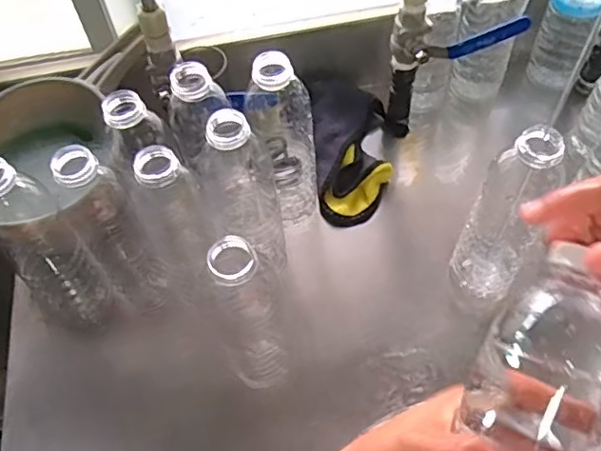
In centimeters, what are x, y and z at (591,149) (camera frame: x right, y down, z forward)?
(31.9, -8.3, 62.9)

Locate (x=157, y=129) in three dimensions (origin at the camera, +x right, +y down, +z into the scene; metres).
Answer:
(-0.121, -0.081, 0.485)

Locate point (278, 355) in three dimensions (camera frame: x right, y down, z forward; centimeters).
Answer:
(-2.1, 12.2, 54.1)

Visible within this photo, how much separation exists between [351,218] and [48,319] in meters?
0.326

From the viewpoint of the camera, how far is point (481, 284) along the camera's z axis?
1.849 ft

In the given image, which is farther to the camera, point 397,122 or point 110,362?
point 397,122

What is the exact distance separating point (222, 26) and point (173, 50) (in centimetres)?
20.3

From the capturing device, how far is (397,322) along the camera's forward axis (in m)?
0.567

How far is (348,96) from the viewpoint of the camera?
68.8cm

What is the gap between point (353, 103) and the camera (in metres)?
0.687

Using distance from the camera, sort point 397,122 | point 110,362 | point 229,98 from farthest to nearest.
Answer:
point 397,122, point 110,362, point 229,98

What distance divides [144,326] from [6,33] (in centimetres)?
43.1

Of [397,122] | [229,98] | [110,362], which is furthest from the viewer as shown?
[397,122]

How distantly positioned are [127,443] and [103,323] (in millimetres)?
126

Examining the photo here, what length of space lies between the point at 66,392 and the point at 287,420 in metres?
0.207

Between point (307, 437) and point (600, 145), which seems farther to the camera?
point (600, 145)

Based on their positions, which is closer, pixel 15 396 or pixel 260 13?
pixel 15 396

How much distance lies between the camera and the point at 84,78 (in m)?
0.602

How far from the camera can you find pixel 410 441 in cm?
27.5

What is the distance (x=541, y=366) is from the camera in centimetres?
32.0

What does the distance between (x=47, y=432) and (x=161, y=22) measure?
0.380 m

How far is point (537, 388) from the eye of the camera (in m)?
0.314

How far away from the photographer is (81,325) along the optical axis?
0.569m
